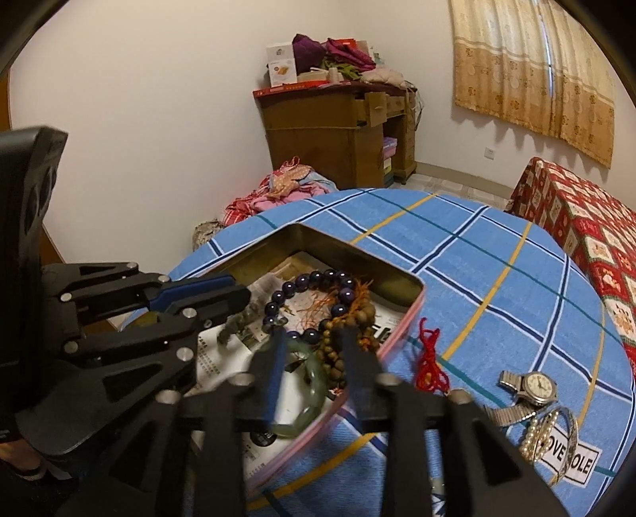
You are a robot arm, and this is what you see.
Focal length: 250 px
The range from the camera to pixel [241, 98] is 101.7 centimetres.
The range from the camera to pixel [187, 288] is 12.5 centimetres.
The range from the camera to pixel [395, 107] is 125.5 centimetres.
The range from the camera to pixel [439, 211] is 30.2 centimetres.
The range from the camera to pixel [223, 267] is 20.6 centimetres.
